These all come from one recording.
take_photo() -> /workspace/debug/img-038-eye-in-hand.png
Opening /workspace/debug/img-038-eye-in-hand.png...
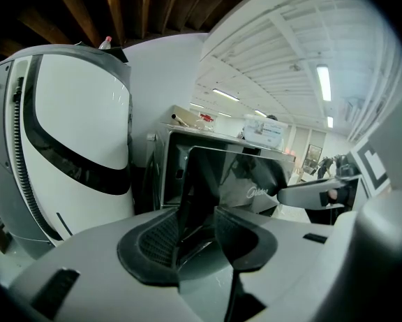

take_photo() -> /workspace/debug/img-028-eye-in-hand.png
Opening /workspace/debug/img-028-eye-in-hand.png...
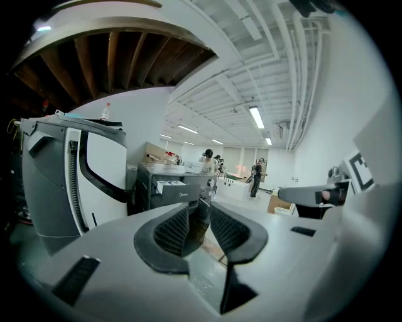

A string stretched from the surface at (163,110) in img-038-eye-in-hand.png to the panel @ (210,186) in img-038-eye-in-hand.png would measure 1524 mm.
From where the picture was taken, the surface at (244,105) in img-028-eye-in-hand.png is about 1934 mm away.
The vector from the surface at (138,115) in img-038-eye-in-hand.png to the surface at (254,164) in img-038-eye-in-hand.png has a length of 1486 mm.
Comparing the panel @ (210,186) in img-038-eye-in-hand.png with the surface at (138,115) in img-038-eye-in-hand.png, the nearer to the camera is the panel @ (210,186) in img-038-eye-in-hand.png.
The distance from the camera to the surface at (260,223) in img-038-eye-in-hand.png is 70 mm.
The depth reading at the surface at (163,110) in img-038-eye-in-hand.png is 1337 mm.
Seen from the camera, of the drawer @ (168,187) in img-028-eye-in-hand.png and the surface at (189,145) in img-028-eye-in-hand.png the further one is the surface at (189,145) in img-028-eye-in-hand.png.
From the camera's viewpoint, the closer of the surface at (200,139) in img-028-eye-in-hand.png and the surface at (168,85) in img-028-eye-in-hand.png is the surface at (168,85) in img-028-eye-in-hand.png.
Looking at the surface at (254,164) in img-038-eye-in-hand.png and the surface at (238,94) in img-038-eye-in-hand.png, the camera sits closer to the surface at (254,164) in img-038-eye-in-hand.png.
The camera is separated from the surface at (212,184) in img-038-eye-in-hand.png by 110 mm.
